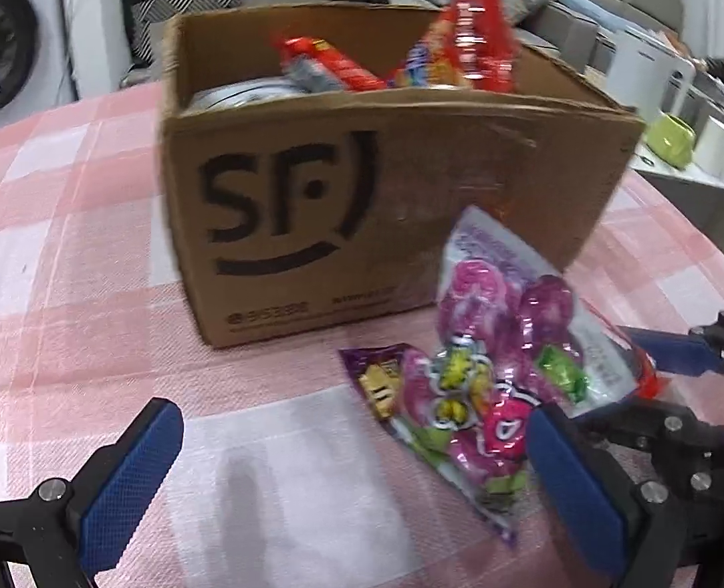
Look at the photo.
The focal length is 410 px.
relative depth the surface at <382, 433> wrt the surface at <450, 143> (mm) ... 42
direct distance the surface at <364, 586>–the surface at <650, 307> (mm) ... 297
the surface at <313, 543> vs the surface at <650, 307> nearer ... surface at <313, 543>
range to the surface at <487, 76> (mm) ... 171
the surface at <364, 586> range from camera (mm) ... 147
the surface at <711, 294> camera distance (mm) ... 307
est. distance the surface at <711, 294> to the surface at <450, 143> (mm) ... 359
